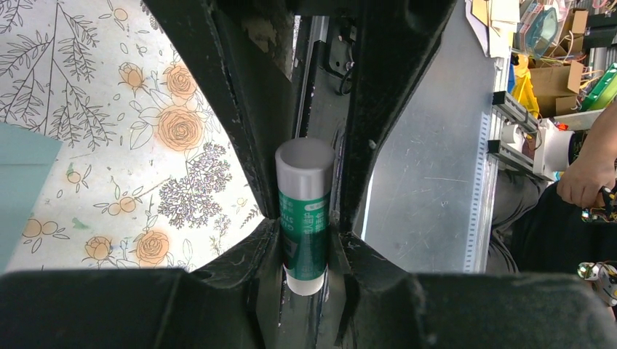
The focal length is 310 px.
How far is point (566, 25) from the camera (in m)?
2.771
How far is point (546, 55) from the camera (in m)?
2.811
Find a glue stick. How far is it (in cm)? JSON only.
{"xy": [305, 154], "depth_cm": 10.2}
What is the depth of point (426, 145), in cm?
53.2
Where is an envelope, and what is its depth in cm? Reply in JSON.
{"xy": [28, 150], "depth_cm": 21.3}
